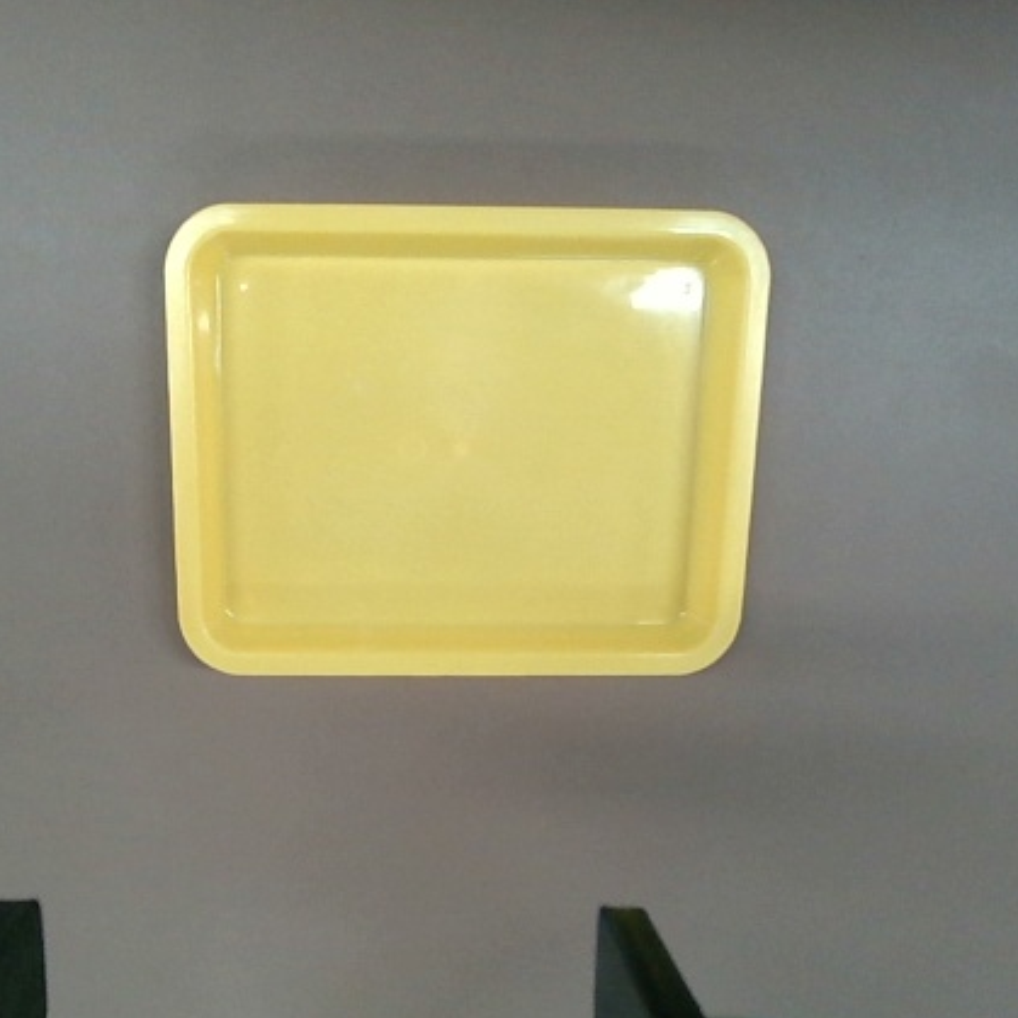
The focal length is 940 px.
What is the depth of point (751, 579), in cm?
57.5
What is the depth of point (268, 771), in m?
0.59
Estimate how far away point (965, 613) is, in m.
0.58
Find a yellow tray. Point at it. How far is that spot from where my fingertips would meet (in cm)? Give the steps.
Where the fingertips would meet: at (330, 926), depth ~ 16.4 cm
Yellow tray: at (465, 428), depth ~ 55.4 cm
Ahead = object depth - fingertip depth = 55.4 - 16.4 = 39.0 cm
Right of the fingertips ~ 5.4 cm
Down from the fingertips ~ -15.1 cm
Straight-line distance = sqrt(ahead**2 + right**2 + down**2) = sqrt(39.0**2 + 5.4**2 + (-15.1)**2) = 42.2 cm
